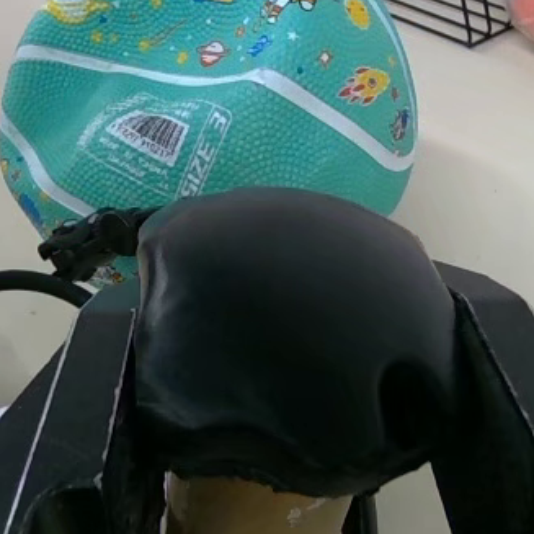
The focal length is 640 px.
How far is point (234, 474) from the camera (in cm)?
6.2
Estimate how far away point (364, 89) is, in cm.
22.2
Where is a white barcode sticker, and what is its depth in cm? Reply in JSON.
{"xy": [152, 134], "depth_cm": 21.8}
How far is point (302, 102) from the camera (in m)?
0.213
